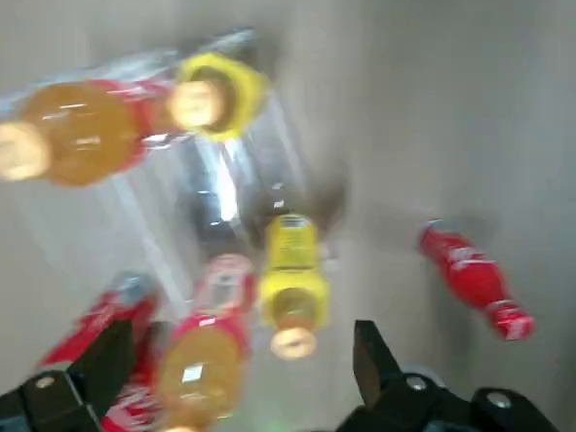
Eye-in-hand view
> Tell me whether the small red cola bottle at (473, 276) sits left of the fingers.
no
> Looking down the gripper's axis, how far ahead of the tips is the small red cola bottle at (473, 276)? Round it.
21 centimetres
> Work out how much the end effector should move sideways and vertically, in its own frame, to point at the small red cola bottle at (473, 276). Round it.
right: 21 centimetres / down: 5 centimetres
